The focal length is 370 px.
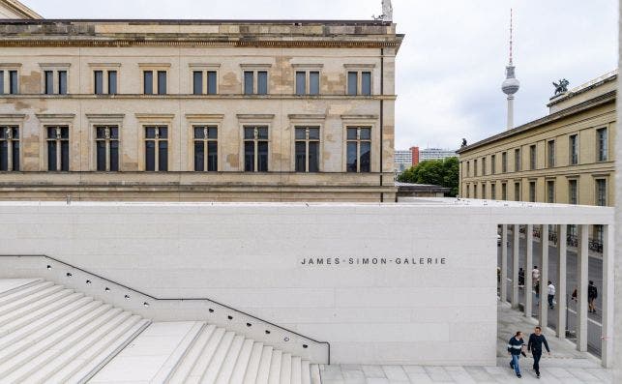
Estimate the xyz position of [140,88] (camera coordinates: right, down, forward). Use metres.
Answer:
(-10.35, -6.29, 22.23)

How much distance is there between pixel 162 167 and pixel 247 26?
10.0 metres

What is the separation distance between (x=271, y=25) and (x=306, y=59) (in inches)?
113

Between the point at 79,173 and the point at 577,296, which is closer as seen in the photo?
the point at 577,296

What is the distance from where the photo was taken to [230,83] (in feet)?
73.2

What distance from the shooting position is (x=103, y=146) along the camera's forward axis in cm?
2253

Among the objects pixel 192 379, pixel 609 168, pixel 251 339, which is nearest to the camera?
pixel 192 379

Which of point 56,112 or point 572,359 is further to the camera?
point 56,112

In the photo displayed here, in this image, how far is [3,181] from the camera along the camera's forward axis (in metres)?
22.1

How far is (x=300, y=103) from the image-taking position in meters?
22.2

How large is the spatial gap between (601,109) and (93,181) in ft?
143

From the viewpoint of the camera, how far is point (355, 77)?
73.8ft

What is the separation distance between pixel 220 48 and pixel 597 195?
37884mm

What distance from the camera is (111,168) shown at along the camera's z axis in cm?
2259

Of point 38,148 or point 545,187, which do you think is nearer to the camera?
point 38,148

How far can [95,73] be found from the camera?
22.3m

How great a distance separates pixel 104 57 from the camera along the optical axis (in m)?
22.2

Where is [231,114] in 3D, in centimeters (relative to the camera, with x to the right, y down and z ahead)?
(-483, -471, 2227)

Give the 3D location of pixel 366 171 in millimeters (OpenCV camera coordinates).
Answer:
(3419, -1260, 22688)

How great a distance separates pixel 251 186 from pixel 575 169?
118ft

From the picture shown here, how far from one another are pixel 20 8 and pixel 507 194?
2324 inches

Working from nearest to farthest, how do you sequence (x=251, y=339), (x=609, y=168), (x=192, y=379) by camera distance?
(x=192, y=379) < (x=251, y=339) < (x=609, y=168)

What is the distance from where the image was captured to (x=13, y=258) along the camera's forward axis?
47.0ft
